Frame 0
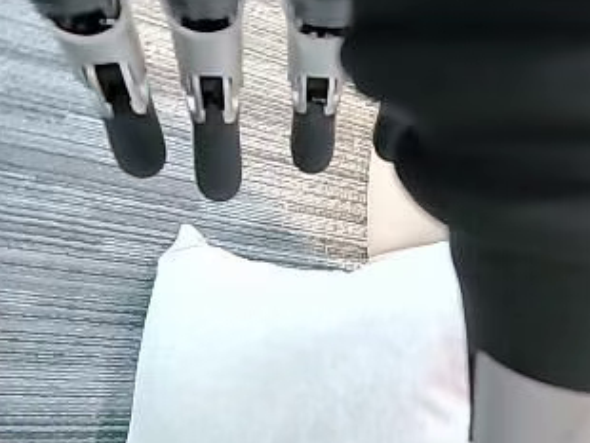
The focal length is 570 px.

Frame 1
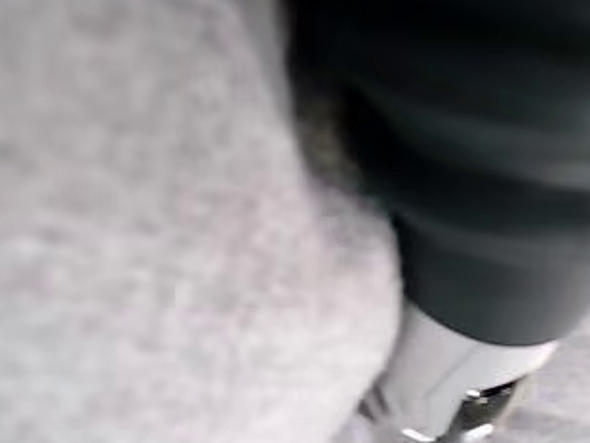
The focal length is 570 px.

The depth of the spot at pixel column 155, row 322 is 6.0 cm.
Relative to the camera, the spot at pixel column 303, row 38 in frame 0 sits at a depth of 14.9 cm.
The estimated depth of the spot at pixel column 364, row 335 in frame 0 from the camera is 37.5 cm.
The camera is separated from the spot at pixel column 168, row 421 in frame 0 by 48.5 cm.
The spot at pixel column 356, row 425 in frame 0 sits 35.0 cm from the camera.
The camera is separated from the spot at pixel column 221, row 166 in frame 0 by 18.5 cm.
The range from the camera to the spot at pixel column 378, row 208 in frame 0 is 73.1 cm.
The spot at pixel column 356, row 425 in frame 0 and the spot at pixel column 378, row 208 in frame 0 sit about 41.3 cm from each other.
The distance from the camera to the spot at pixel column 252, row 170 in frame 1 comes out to 6.7 cm.
